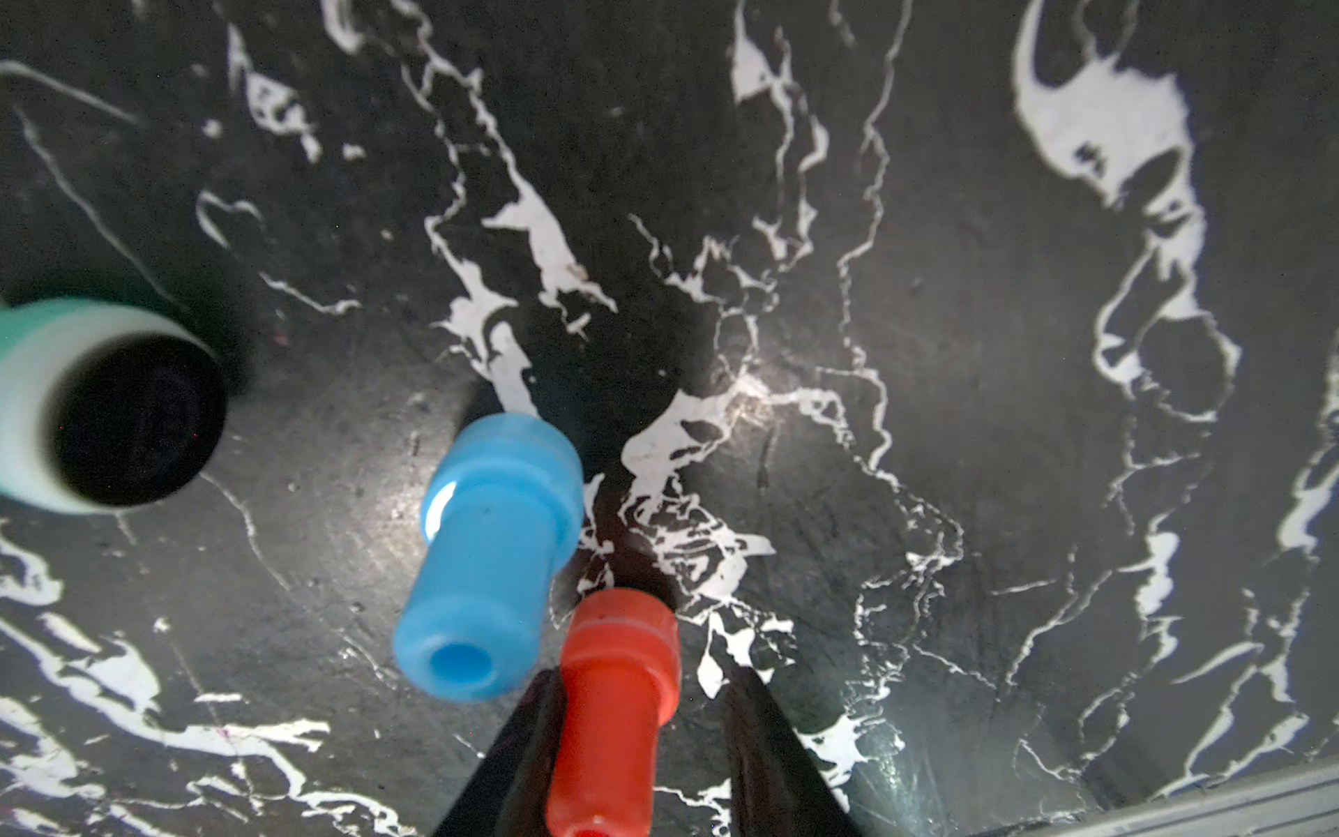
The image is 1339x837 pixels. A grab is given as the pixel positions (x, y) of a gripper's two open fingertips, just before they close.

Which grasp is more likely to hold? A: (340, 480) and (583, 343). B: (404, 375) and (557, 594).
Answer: B

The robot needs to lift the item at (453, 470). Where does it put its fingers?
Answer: [[437, 379], [559, 580]]

